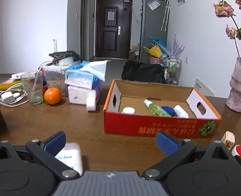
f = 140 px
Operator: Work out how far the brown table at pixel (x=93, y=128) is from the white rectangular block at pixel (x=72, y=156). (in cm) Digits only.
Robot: 14.8
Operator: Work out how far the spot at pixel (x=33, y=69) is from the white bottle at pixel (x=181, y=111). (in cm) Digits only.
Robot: 316.5
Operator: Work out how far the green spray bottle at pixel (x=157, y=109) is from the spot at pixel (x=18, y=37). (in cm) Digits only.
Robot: 332.8
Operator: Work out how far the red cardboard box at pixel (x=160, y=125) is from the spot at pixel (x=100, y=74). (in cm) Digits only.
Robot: 27.9
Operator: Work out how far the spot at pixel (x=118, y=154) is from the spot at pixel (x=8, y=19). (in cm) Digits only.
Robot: 368.6
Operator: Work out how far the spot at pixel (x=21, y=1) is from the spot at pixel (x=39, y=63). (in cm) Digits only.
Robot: 155.4
